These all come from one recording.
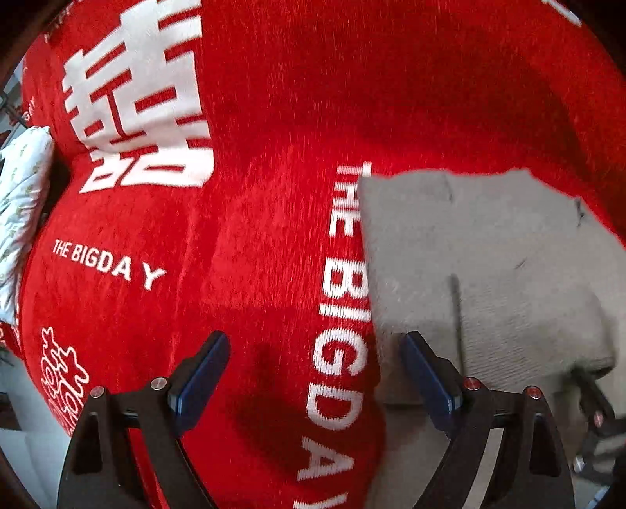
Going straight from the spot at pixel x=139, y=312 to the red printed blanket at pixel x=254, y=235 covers 13.7 cm.
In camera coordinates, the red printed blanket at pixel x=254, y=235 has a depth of 20.1 cm.
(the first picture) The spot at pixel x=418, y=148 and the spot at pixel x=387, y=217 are 10.4 cm apart.
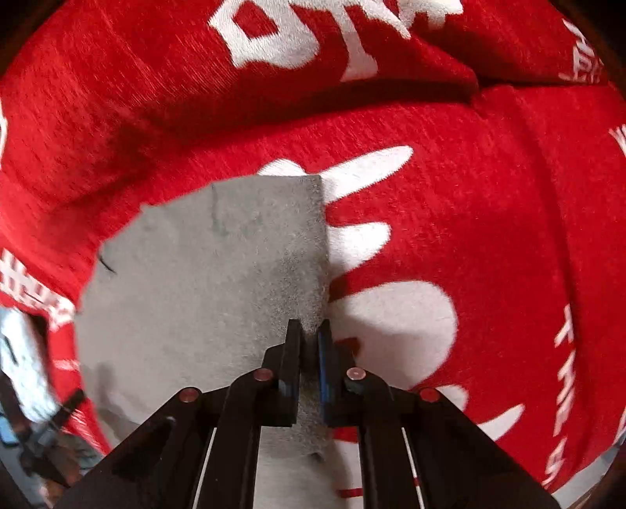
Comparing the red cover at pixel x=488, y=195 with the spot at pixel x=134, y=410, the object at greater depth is the spot at pixel x=134, y=410.
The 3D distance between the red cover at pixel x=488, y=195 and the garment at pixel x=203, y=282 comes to 21.1 cm.
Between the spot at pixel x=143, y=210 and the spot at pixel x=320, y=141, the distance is 19.8 cm.
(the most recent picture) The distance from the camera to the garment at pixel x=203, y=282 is 16.7 cm.
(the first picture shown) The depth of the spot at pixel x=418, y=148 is 20.5 cm.
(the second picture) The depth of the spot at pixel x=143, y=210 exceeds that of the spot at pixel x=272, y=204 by 5.5 cm.
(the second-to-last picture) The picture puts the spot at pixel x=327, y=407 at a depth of 12.6 cm.
